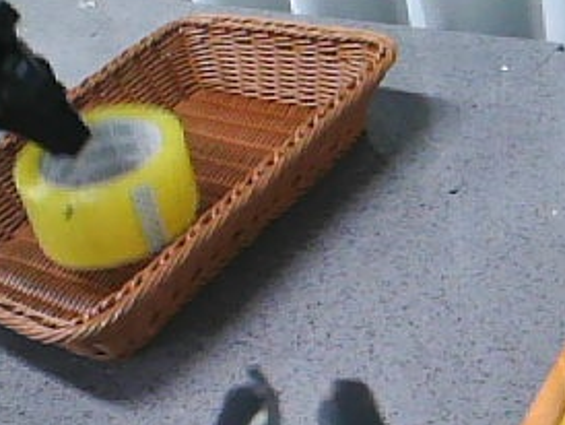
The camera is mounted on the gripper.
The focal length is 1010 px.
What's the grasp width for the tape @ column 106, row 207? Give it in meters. 0.107 meters
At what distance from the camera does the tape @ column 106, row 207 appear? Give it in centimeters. 61.8 centimeters
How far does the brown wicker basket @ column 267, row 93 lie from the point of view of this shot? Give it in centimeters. 81.0 centimeters
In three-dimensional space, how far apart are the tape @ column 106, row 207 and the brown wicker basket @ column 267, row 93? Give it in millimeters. 231 millimeters
